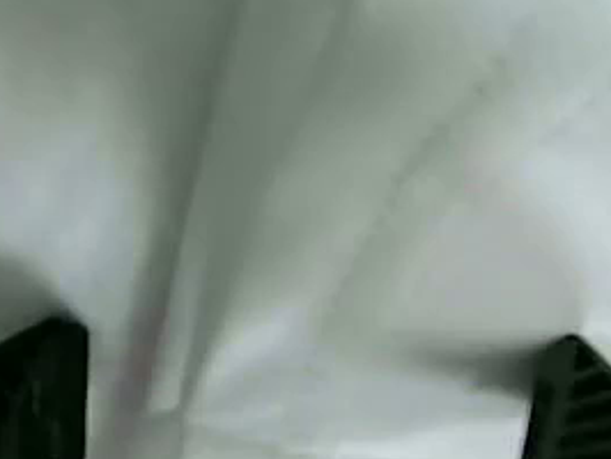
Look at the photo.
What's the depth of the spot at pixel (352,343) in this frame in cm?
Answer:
The depth of the spot at pixel (352,343) is 12.4 cm.
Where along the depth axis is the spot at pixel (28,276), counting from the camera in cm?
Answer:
In camera coordinates, the spot at pixel (28,276) has a depth of 10.6 cm.
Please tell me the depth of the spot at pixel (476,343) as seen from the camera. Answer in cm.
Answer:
The distance between the lens and the spot at pixel (476,343) is 12.7 cm.
